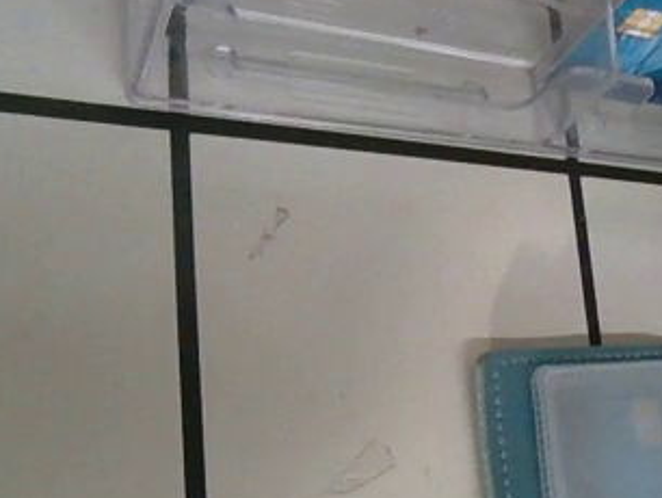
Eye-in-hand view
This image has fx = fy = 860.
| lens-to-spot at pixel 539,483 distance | 17.9 centimeters |
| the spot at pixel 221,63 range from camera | 18.3 centimeters |
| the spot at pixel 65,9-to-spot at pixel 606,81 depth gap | 3.4 centimeters |
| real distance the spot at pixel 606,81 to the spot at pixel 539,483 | 9.9 centimeters |
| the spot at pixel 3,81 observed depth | 16.5 centimeters |
